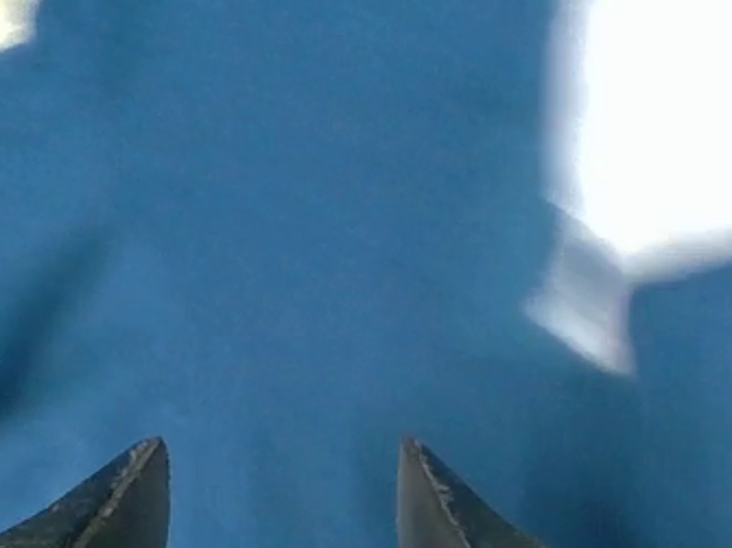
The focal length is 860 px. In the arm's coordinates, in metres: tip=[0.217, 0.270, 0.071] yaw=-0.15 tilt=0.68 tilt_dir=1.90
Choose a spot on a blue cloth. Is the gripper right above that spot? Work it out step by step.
Blue cloth: pixel (237, 217)
Spot straight below the gripper: (373, 373)
Error right in the picture ≈ -0.034 m
Error up in the picture ≈ 0.034 m
Picture right, in the arm's axes = (cos(yaw), sin(yaw)) = (cos(-0.15), sin(-0.15)) = (0.989, -0.149)
Picture up, in the arm's axes = (-sin(yaw), cos(yaw)) = (0.149, 0.989)
Move = error right · picture right + error up · picture up = -0.034 · (0.989, -0.149) + 0.034 · (0.149, 0.989) = (-0.029, 0.039) m
Goal = tip + move = (0.217, 0.270) + (-0.029, 0.039) = (0.188, 0.309) m
Length of the move = √((-0.029)² + 0.039²) = 0.049 m
Lined up (within 0.02 m)? 0.049 ≥ 0.02, so no
